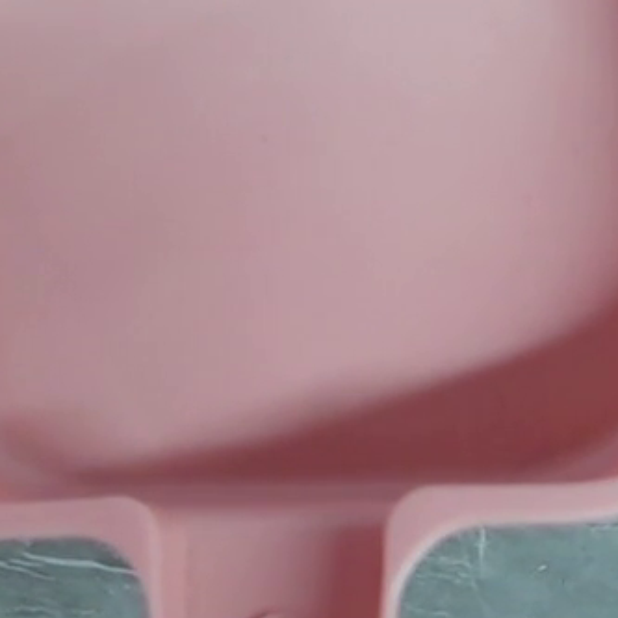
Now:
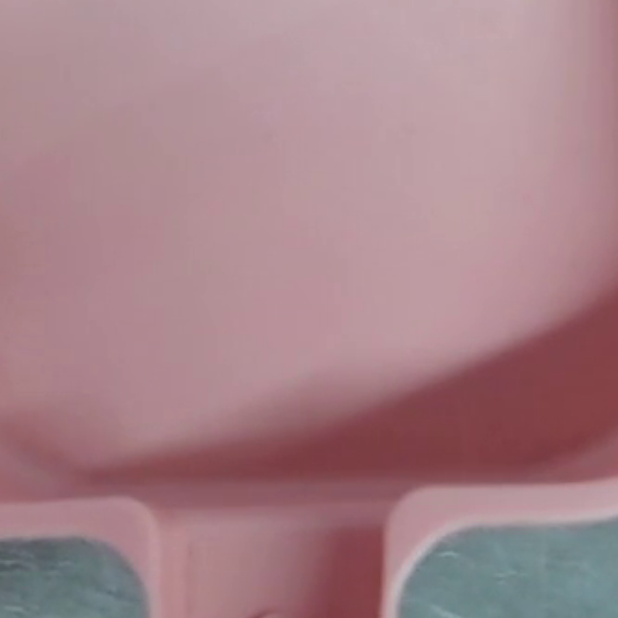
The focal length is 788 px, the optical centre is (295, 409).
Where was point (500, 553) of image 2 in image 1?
[488, 614]
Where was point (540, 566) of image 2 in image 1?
out of view
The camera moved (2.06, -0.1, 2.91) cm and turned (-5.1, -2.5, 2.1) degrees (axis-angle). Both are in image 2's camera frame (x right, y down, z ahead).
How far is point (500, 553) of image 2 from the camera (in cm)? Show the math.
Same point in image 1: (488, 614)
Lens distortion: too large to triangulate
Depth by eye ≈ 30.7 cm
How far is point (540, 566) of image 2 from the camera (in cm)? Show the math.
Same point in image 1: out of view, so can't triangulate
Depth by eye ≈ 30.6 cm
